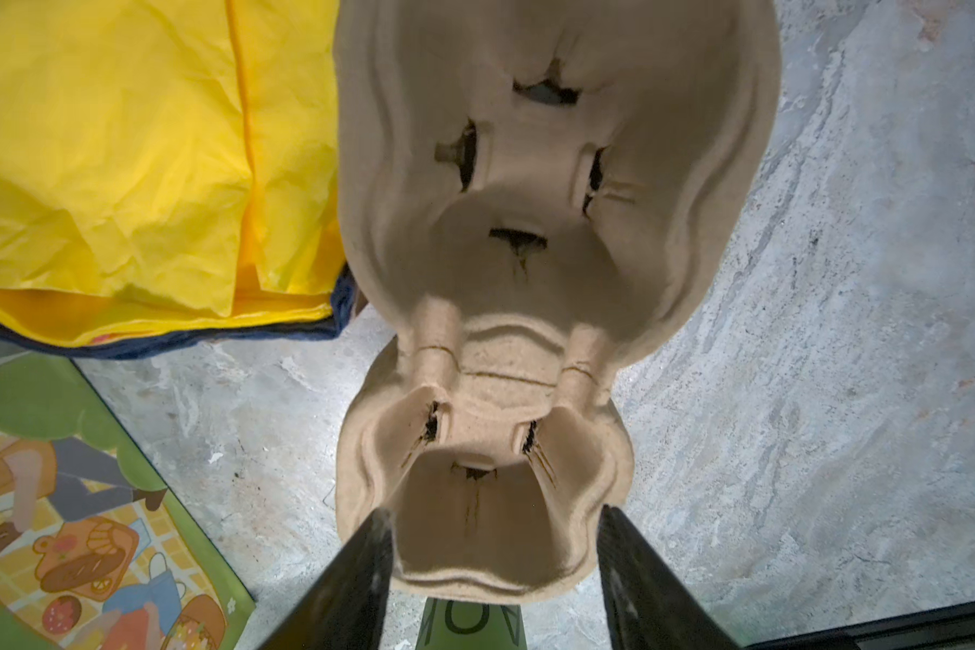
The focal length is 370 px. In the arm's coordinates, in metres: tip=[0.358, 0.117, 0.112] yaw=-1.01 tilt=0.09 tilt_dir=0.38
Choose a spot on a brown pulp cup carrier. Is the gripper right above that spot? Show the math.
Brown pulp cup carrier: at (521, 226)
Going straight down, the gripper lands at: (487, 343)
Error right in the image ≈ 0.012 m
Error up in the image ≈ 0.063 m
Image right, in the arm's axes = (cos(yaw), sin(yaw)) = (cos(-1.01), sin(-1.01)) = (0.532, -0.847)
Image up, in the arm's axes = (-sin(yaw), cos(yaw)) = (0.847, 0.532)
Move = error right * image right + error up * image up = 0.012 * (0.532, -0.847) + 0.063 * (0.847, 0.532) = (0.060, 0.023) m
Goal = tip + move = (0.358, 0.117) + (0.060, 0.023) = (0.418, 0.140) m
Distance to move = sqrt(0.060^2 + 0.023^2) = 0.064 m
Lined up (within 0.02 m)? 0.064 >= 0.02, so no
